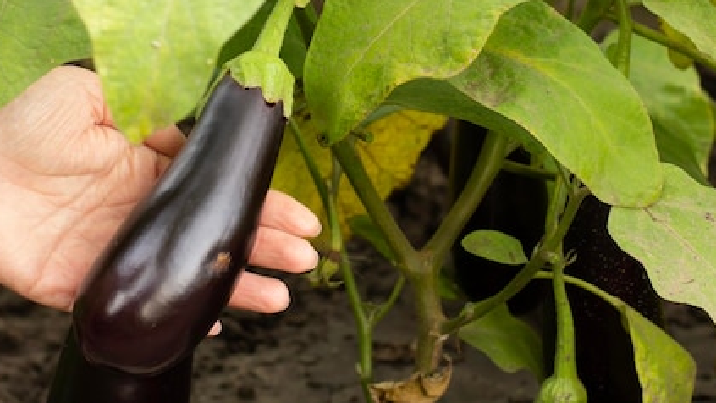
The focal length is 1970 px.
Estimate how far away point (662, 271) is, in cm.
85.5
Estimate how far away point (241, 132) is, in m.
0.816
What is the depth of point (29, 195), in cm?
93.1
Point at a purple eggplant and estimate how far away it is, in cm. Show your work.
Position in the image: (181, 241)
Edges: (107, 400), (263, 95)
Size in pixels = √((263 - 107)² + (400 - 95)²) = 343 px
Real size ≈ 14.1 cm
Distance = focal length × real size / size in pixels = 1970 × 14.1 / 343 = 81.0 cm
